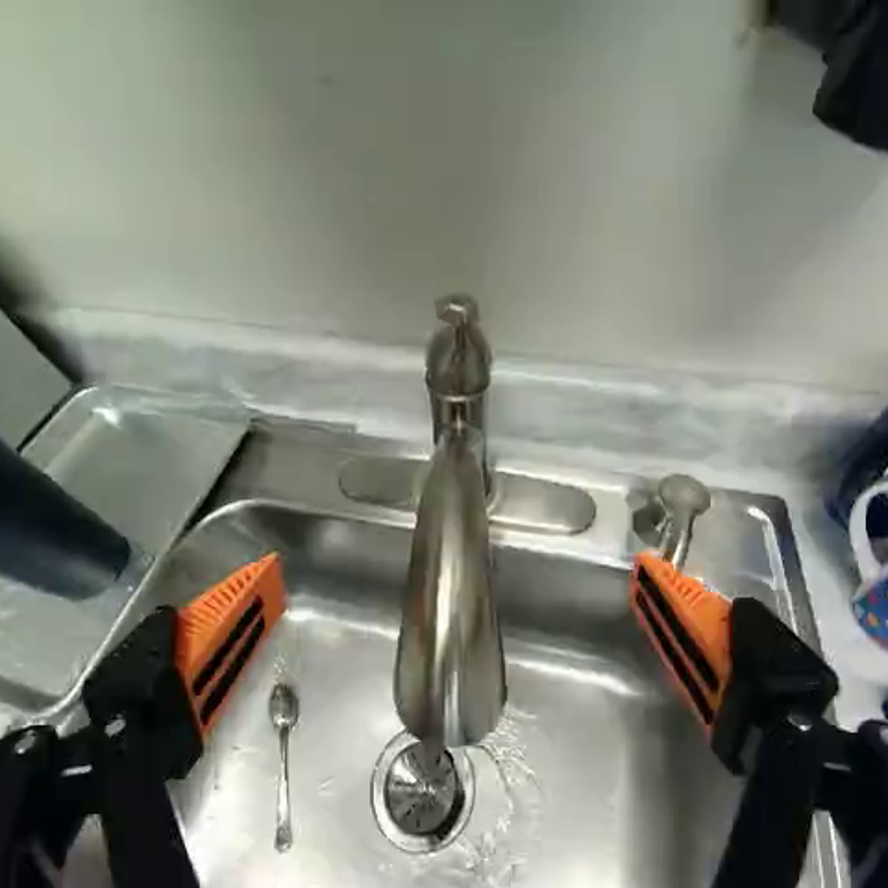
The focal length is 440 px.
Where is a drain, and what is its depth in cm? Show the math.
Position in the image: (422, 785)
Edge pixels: (372, 781), (469, 811)
Size in pixels = sqrt((469 - 372)^2 + (811 - 781)^2) = 102 px
Real size ≈ 10.8 cm
Distance = focal length * real size / size in pixels = 440 * 10.8 / 102 = 46.6 cm
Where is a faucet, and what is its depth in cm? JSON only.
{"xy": [450, 674], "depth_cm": 18.0}
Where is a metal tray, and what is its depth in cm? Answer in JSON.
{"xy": [137, 454], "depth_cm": 50.2}
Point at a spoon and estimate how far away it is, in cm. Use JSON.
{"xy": [282, 703], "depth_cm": 52.2}
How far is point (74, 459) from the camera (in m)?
0.51
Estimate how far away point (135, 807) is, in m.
0.09
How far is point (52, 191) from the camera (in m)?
0.39
